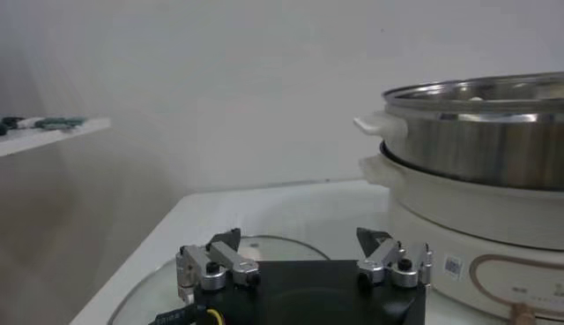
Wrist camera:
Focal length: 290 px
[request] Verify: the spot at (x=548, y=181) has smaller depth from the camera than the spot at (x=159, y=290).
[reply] Yep
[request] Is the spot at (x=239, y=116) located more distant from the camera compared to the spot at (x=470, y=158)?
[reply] Yep
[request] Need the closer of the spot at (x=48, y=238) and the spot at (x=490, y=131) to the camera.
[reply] spot at (x=490, y=131)
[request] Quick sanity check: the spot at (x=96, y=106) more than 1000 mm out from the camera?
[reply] Nope
